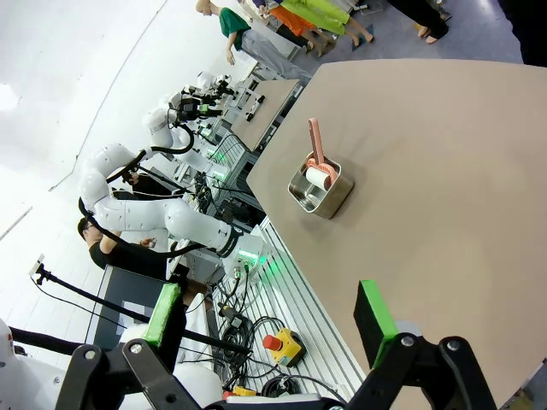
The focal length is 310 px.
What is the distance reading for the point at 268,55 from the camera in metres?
2.99

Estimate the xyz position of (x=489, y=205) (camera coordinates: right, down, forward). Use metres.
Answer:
(0.311, -0.007, 0.375)

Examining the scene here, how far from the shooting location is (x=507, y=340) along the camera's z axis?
0.27 m

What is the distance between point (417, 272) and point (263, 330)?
644mm

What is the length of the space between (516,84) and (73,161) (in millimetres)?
5213

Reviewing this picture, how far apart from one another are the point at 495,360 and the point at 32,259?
378.9 cm

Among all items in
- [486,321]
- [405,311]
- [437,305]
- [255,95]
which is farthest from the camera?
[255,95]

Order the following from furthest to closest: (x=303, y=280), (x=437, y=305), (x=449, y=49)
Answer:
1. (x=449, y=49)
2. (x=303, y=280)
3. (x=437, y=305)

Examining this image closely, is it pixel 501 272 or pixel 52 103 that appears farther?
pixel 52 103

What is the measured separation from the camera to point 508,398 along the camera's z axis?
23.2 centimetres

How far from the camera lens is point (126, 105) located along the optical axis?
3979 mm

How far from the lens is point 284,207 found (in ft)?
2.95

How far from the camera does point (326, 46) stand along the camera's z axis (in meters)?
3.73

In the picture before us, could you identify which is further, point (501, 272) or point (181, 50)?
point (181, 50)

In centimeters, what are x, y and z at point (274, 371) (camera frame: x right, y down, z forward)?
(0.1, 46.5, 81.2)

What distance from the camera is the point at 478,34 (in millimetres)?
1519

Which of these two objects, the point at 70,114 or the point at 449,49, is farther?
the point at 70,114

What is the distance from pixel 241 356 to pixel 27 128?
16.302 feet

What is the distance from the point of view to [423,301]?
1.335 feet

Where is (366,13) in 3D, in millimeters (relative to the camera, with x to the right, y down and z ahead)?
(1136, -2444, 3186)

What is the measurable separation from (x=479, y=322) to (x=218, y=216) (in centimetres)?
220.8

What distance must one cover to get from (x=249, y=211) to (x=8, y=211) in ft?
10.22

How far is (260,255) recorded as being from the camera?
117.3cm
